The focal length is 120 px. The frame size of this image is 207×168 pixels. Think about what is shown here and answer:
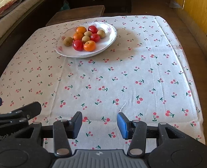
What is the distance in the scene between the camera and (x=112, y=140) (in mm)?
199

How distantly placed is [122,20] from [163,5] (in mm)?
1014

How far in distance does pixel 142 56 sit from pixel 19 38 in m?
0.53

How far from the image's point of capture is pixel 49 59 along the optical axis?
0.35 metres

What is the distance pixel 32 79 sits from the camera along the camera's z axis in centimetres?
30.9

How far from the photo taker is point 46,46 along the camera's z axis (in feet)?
1.30

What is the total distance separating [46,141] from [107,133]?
12.5 cm

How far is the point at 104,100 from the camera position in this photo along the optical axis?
0.812 feet

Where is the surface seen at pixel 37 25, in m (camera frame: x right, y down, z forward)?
(-0.369, -0.331, 0.572)

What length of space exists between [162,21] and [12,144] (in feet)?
1.67

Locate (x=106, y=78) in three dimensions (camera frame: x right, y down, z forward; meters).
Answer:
(0.005, -0.012, 0.278)

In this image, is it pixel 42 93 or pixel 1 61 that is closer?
pixel 42 93

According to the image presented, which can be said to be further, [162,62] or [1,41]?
[1,41]

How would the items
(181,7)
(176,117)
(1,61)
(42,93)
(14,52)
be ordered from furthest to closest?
(181,7), (14,52), (1,61), (42,93), (176,117)

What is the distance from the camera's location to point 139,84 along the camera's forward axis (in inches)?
10.13

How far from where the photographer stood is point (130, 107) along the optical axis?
23.0 cm

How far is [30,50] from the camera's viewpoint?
397 mm

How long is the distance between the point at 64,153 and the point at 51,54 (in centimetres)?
35.8

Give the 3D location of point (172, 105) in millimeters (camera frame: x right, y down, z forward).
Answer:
(137, 41, 216)

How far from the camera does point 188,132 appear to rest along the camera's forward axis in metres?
0.18

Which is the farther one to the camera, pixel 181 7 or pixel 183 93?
pixel 181 7

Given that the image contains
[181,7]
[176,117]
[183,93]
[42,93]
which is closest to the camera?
[176,117]

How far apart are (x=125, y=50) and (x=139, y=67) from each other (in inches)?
2.63
